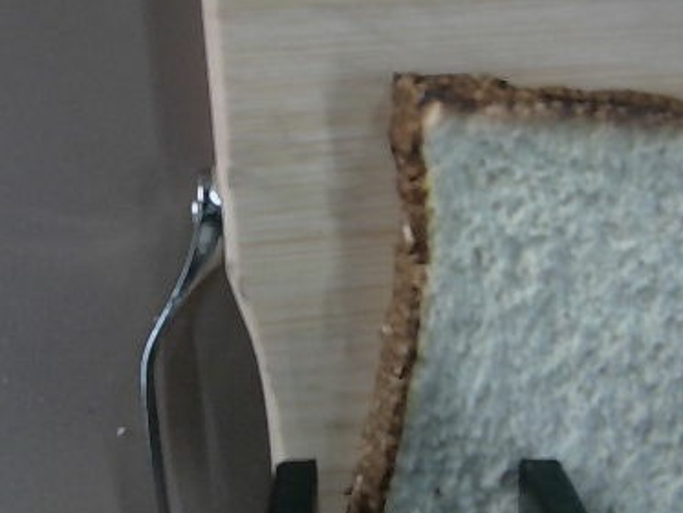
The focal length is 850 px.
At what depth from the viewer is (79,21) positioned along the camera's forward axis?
0.145m

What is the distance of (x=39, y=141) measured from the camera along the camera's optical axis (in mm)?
151

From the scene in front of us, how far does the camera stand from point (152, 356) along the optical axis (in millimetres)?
167

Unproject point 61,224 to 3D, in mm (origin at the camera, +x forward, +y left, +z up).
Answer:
(156, 51, 6)

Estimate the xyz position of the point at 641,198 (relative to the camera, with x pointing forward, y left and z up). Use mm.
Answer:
(135, -49, 9)

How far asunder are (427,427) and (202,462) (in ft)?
0.178

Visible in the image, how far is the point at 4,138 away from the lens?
0.150 m

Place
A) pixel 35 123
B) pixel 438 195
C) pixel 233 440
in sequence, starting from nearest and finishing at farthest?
1. pixel 438 195
2. pixel 35 123
3. pixel 233 440

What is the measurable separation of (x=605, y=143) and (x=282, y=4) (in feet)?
0.182

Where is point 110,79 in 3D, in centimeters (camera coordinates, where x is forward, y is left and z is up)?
(14.8, 4.1, 3.1)

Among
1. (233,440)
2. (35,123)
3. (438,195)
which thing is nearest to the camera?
(438,195)

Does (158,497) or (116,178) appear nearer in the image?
(116,178)

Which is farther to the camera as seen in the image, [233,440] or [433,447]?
[233,440]

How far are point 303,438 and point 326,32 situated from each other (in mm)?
74

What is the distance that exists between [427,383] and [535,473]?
0.090ft

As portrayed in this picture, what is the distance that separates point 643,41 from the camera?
14.3cm

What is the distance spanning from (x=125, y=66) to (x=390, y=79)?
0.155 feet

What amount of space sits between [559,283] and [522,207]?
0.015 meters

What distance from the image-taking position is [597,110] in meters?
0.129

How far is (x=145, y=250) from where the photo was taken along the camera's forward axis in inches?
6.30

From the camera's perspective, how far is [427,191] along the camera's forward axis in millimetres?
129

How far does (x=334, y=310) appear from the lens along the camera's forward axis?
151mm
